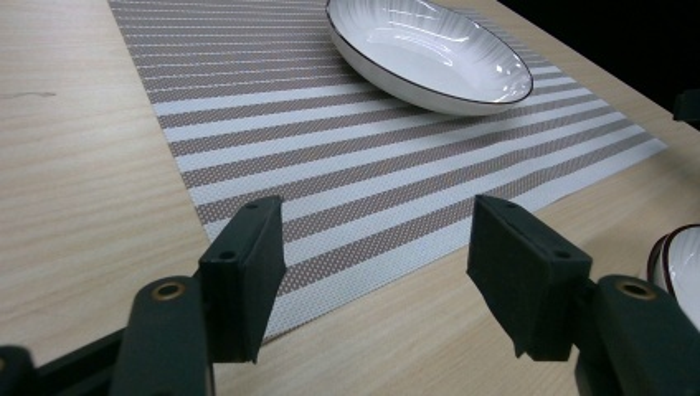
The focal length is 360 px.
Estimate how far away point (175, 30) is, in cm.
25.9
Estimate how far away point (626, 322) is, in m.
0.055
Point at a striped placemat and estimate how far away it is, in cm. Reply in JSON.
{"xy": [281, 127], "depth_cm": 21.8}
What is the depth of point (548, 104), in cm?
35.2
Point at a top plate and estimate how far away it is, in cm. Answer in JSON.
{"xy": [426, 53], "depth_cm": 34.2}
